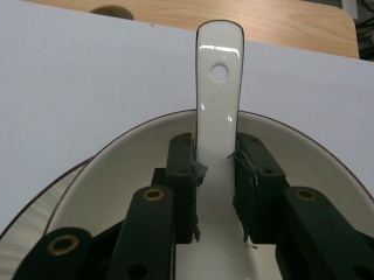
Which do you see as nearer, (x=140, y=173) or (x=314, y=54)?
(x=140, y=173)

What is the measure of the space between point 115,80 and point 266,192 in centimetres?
15.8

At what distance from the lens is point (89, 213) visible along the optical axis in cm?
9.3

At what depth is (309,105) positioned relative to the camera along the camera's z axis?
0.189 meters

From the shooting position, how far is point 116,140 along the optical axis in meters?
0.096

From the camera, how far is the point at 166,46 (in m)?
0.213

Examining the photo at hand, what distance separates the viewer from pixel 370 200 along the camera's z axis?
92 millimetres

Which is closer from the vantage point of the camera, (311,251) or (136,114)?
(311,251)

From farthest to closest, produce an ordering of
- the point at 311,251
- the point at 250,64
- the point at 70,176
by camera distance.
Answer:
the point at 250,64, the point at 70,176, the point at 311,251

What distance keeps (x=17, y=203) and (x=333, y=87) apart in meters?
0.236

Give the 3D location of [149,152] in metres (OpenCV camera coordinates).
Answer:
(-0.016, 0.005, 0.105)

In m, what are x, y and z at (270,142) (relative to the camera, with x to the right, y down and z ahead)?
(0.030, 0.001, 0.092)

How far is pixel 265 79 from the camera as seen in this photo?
0.197 metres

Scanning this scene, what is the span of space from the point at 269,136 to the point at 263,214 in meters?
0.028

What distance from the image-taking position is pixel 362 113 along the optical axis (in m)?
0.187

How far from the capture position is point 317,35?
251 mm

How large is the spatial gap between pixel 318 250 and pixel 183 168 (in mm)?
42

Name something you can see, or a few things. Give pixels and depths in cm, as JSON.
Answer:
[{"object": "white spoon", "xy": [217, 82], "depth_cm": 8.7}, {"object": "bowl", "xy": [118, 169], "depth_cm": 10.0}]
